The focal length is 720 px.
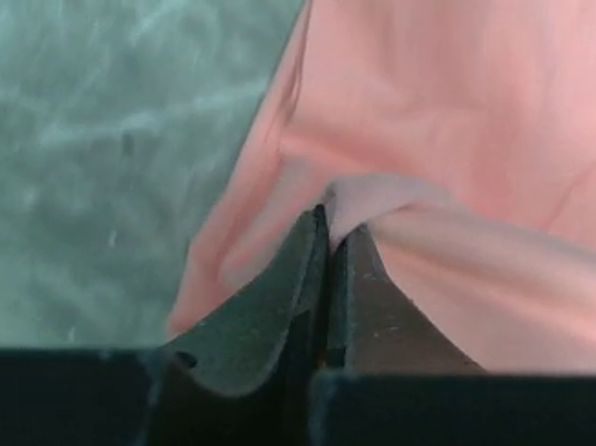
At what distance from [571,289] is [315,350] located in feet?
0.32

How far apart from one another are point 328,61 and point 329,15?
18 mm

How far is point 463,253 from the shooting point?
156 mm

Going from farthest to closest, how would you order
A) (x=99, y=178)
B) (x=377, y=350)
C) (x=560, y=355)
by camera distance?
(x=99, y=178), (x=560, y=355), (x=377, y=350)

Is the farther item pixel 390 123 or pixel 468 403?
pixel 390 123

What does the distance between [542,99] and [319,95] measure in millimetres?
98

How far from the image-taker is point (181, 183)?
291mm

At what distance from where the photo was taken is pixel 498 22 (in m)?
0.28

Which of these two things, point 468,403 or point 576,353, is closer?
point 468,403

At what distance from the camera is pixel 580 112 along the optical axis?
0.30 m

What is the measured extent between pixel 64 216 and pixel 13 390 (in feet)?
0.86

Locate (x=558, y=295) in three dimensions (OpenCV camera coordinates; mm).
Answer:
(60, 17, 163)

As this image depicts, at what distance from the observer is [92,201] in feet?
0.94

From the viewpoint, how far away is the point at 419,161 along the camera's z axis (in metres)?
0.29

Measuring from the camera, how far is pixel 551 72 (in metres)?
0.29

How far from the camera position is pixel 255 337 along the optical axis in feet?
0.29

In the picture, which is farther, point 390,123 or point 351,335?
point 390,123

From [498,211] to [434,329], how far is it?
239 mm

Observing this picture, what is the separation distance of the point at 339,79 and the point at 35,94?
11.2 centimetres

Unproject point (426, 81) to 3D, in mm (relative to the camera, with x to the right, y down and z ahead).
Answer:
(52, -57, 283)

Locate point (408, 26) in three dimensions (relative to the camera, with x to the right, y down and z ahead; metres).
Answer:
(0.043, -0.077, 0.272)

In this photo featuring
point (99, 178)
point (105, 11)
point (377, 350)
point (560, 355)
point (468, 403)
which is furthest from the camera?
point (99, 178)

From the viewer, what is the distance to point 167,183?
0.950 feet
